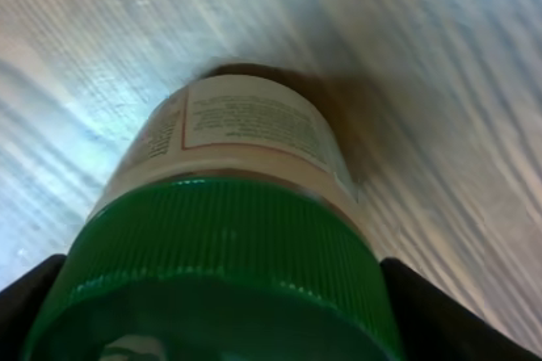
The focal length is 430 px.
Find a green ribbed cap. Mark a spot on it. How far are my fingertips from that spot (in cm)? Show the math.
Where the fingertips would meet: pixel (227, 279), depth ≈ 9.5 cm
Green ribbed cap: pixel (196, 236), depth ≈ 6.5 cm
Ahead = object depth − fingertip depth = 6.5 − 9.5 = -3.0 cm
Right of the fingertips ≈ -0.5 cm
Down from the fingertips ≈ -1.8 cm
Distance = √(ahead² + right² + down²) = √((-3.0)² + (-0.5)² + (-1.8)²) = 3.5 cm
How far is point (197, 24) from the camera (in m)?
0.14
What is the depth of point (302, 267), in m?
0.06
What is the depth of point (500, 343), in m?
0.06
